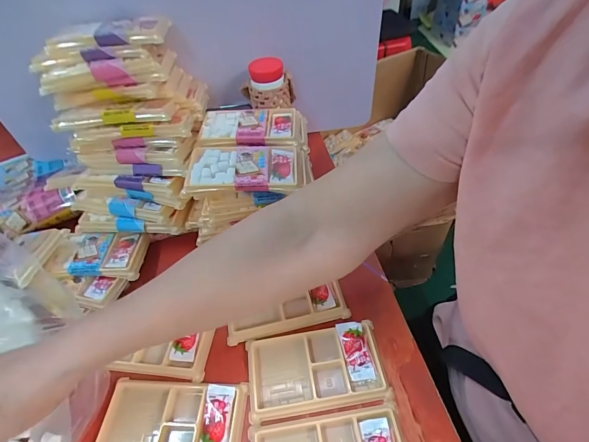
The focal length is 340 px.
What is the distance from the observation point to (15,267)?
0.383 meters

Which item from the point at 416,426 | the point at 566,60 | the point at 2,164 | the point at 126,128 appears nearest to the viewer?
the point at 566,60

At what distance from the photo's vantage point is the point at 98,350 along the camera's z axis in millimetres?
269

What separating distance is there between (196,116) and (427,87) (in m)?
0.331

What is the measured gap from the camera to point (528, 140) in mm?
194

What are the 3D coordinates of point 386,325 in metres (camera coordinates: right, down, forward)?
(0.101, 0.114, 0.376)

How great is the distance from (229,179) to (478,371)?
33.6 centimetres

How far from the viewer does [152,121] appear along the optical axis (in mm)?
408

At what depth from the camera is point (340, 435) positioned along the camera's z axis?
312 millimetres

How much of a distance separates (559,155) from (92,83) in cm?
46.5

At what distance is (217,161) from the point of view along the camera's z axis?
408 mm

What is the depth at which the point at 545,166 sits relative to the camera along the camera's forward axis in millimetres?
193

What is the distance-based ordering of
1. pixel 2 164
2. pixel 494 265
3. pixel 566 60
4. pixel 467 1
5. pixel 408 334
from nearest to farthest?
pixel 566 60
pixel 494 265
pixel 408 334
pixel 2 164
pixel 467 1

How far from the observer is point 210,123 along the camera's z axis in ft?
1.530

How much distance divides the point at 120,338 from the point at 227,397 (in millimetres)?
121

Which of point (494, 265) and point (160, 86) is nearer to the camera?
point (494, 265)

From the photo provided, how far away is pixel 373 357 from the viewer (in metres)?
0.349

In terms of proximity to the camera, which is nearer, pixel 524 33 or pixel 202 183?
pixel 524 33

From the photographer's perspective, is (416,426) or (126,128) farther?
(126,128)

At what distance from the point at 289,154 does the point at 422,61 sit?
35.91 inches

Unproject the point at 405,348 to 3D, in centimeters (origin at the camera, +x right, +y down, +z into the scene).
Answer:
(11.7, 13.3, 35.9)

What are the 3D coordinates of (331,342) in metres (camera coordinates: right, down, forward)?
(0.039, 0.130, 0.364)

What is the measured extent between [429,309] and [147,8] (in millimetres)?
586
